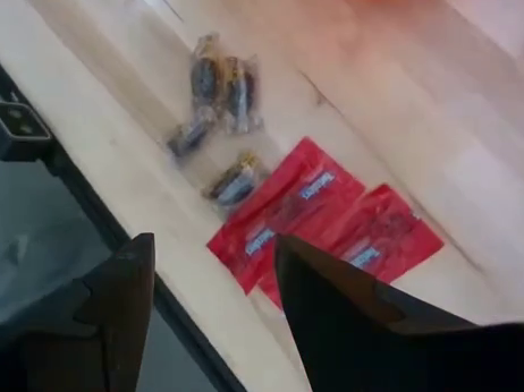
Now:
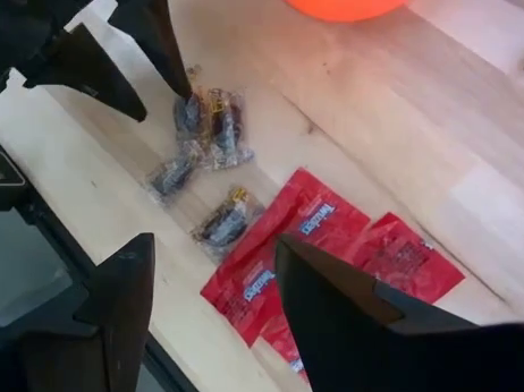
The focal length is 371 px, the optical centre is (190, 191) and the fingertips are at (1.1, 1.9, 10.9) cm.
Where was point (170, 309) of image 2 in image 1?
[179, 259]
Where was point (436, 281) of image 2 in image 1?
[419, 247]
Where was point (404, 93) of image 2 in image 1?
[411, 71]
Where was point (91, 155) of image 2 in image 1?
[112, 115]
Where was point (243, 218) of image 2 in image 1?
[250, 180]
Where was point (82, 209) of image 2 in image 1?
[102, 164]
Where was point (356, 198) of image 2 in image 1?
[355, 169]
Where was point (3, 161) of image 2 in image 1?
[30, 115]
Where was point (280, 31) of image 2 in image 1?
[298, 2]
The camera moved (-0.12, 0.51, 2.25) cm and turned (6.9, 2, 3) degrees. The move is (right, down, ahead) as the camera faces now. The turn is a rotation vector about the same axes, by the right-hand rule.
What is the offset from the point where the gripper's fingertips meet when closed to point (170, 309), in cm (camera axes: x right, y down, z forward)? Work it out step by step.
In image 1: (179, 259)
Lens distortion: small
With the camera's turn undone = (179, 259) rotated by (-6.9, -2, -3) degrees = (170, 307)
Shift in y = 307 - 309 = -2 px, too small to triangulate
Estimated depth ~ 26.7 cm
Right of the camera = (x - centre x) * depth / focal length = (170 - 190) * 26.7 / 371 = -1.4 cm
Down from the camera = (y - centre y) * depth / focal length = (309 - 191) * 26.7 / 371 = 8.5 cm
Offset = (right, down, depth) - fingertips = (-1.4, 8.5, 26.7) - (1.1, 1.9, 10.9) = (-2.5, 6.6, 15.8) cm
Would closing now pinch that exact spot? no
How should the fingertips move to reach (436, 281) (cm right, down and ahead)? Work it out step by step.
In image 1: (419, 247)
Lens distortion: small
With the camera's turn undone = (419, 247) rotated by (-6.9, -2, -3) degrees = (410, 280)
Shift in x = 410 - 436 = -26 px
Pixels from centre = 410 - 190 = 220 px
Depth = (focal length * move right - pixels from centre * move ahead) / shift = (371 * (-0.12) - 220 * 2.25) / (-26) = (-44.52 - 495) / (-26) = -539.52 / (-26) = 20.8 cm
Right of the camera ~ 14.0 cm
Down from the camera ~ 5.1 cm
Offset = (right, down, depth) - fingertips = (14.0, 5.1, 20.8) - (1.1, 1.9, 10.9) = (12.9, 3.2, 9.9) cm
Would closing now pinch that exact spot? no
